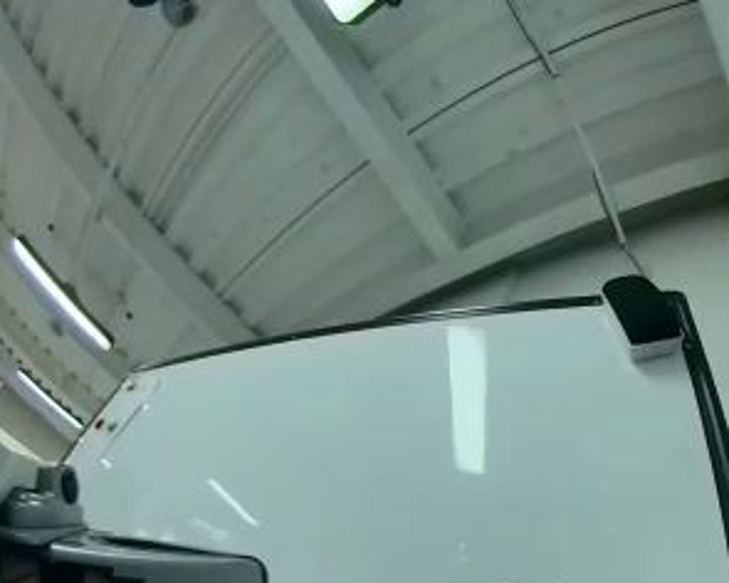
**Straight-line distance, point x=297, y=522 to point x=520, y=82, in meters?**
1.554 m.

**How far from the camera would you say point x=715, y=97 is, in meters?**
0.961 m.

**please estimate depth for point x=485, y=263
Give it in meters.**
1.549 m.

